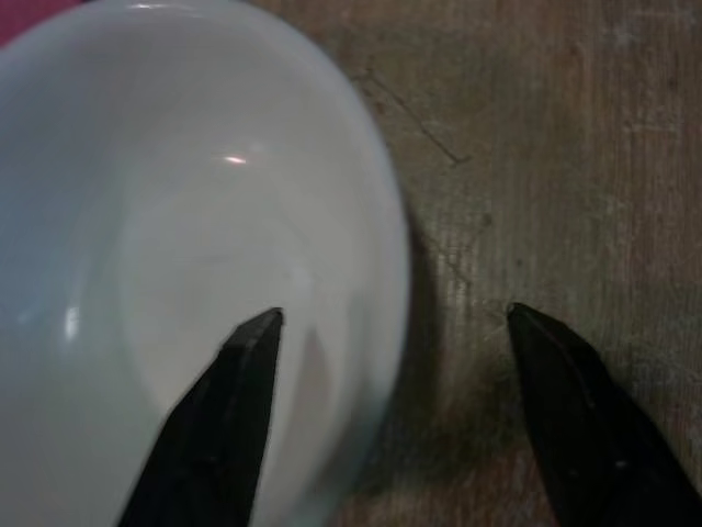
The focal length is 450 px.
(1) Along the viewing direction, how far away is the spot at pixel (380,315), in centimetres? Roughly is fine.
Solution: Roughly 9 cm.
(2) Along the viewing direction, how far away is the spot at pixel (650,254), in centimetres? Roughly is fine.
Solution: Roughly 12 cm.
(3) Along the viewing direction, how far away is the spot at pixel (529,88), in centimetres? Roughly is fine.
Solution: Roughly 14 cm.
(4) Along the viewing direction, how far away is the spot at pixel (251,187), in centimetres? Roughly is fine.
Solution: Roughly 15 cm.
